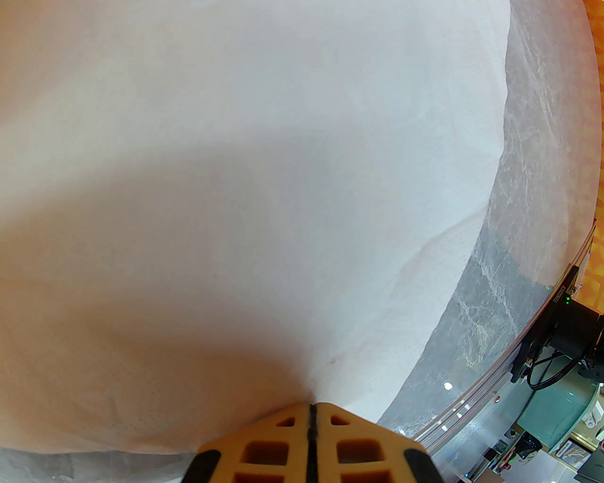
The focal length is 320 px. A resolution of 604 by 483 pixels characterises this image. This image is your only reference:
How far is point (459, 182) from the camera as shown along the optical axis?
0.091 meters

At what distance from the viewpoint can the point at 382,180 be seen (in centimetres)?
7.4

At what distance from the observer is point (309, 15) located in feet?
0.164

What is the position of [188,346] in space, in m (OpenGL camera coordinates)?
(-0.025, -0.020, -0.062)

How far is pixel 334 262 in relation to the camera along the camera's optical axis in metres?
0.075

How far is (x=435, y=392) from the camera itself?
0.475 ft

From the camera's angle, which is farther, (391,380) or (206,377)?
(391,380)

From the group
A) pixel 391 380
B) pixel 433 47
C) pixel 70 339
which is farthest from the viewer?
pixel 391 380

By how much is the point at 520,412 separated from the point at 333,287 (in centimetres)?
84.2

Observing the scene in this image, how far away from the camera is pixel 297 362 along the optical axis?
3.15 inches

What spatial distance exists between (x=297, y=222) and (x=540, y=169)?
15.6 cm

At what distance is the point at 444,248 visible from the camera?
0.098 m

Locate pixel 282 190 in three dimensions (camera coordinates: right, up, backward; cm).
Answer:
(-0.4, 1.2, -6.2)

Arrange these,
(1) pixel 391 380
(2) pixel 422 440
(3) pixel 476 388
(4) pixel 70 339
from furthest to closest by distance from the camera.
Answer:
(3) pixel 476 388, (2) pixel 422 440, (1) pixel 391 380, (4) pixel 70 339

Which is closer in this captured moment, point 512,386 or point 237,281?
point 237,281

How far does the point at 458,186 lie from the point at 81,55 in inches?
4.14

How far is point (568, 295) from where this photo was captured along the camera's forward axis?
261 mm

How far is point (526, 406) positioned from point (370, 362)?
0.823 m

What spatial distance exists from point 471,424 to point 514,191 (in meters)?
0.240

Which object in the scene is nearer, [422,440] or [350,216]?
[350,216]

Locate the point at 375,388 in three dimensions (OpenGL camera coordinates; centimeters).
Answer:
(2.6, -5.0, -10.7)

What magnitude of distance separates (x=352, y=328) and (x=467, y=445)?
348 millimetres

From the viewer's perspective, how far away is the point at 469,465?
45.1 centimetres
